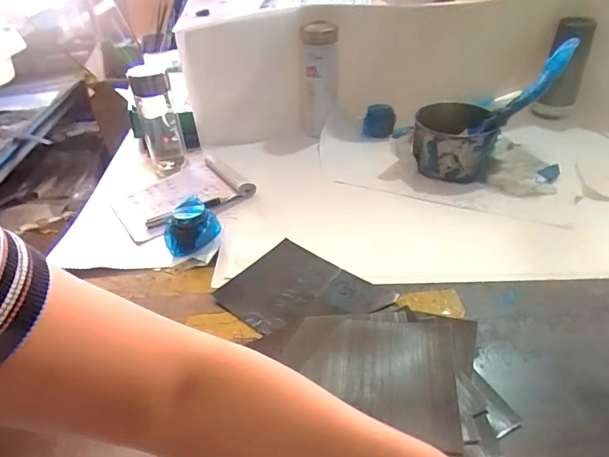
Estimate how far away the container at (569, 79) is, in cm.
90.5
